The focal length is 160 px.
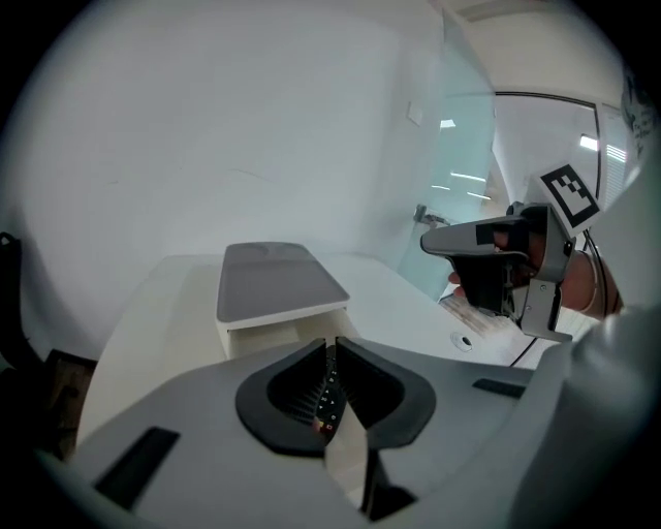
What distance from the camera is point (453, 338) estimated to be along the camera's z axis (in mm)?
304

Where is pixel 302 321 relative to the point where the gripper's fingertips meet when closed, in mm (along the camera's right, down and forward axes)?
(-61, 48, 149)

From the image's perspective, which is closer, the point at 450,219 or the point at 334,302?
the point at 334,302

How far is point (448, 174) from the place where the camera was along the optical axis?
636 millimetres

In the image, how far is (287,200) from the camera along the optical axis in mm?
460

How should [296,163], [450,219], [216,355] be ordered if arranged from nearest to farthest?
[216,355] < [296,163] < [450,219]

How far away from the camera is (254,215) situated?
43.6cm

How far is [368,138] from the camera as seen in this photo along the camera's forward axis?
46.1 cm

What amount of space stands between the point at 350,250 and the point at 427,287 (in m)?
0.729

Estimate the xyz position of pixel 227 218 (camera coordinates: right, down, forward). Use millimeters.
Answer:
(-310, -134, 403)

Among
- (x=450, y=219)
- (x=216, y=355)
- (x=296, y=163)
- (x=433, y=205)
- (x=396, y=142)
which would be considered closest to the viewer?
(x=216, y=355)

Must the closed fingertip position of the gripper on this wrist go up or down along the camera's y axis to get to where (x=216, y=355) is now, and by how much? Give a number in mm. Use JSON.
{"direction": "down", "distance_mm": 83}

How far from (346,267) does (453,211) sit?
2.650ft

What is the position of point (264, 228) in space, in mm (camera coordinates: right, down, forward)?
(-215, -111, 469)

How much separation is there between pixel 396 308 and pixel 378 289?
8.4 centimetres

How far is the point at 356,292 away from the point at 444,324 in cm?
25.6

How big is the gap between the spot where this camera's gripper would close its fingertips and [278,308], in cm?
11.9

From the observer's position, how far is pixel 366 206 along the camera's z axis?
0.588 m

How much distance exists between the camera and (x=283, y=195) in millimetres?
446

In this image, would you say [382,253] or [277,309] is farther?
[382,253]

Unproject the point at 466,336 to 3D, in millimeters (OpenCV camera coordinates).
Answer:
(352, 192, 313)

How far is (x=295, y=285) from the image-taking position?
25.2 centimetres

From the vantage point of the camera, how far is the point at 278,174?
0.410m

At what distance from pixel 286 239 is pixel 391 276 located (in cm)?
39.8

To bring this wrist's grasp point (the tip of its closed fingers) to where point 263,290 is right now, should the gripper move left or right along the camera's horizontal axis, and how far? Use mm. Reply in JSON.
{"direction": "left", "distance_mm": 112}

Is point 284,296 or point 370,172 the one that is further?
point 370,172

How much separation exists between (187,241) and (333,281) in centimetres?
46.2
